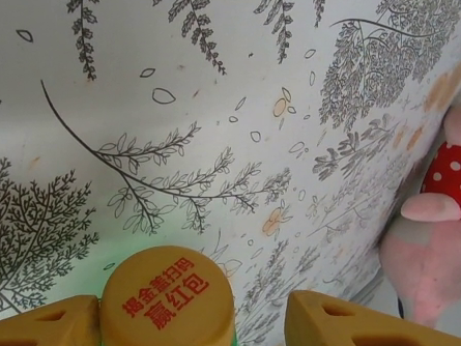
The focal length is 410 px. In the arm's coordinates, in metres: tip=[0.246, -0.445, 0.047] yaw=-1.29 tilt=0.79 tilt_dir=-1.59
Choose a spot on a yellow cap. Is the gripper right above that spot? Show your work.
Yellow cap: pixel (168, 311)
Going straight down, the gripper lands at: (193, 312)
Offset right in the picture ≈ -0.009 m
Offset up in the picture ≈ 0.013 m
Picture right, in the arm's axes = (cos(yaw), sin(yaw)) = (cos(-1.29), sin(-1.29)) = (0.277, -0.961)
Picture up, in the arm's axes = (-sin(yaw), cos(yaw)) = (0.961, 0.277)
Move = offset right × picture right + offset up × picture up = -0.009 × (0.277, -0.961) + 0.013 × (0.961, 0.277) = (0.010, 0.012) m
Target = tip + move = (0.246, -0.445) + (0.010, 0.012) = (0.256, -0.433) m
Distance to move = √(0.010² + 0.012²) = 0.016 m
Lined up (within 0.02 m)? 0.016 < 0.02, so yes
